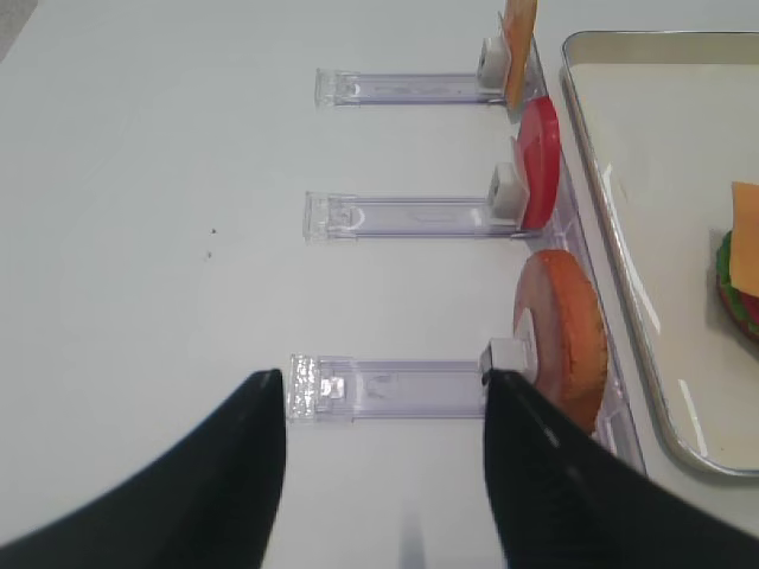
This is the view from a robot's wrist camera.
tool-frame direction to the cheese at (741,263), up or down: down
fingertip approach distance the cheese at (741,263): 20.0 cm
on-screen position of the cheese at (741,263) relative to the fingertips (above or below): above
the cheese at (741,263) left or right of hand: right
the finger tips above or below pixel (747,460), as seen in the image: above
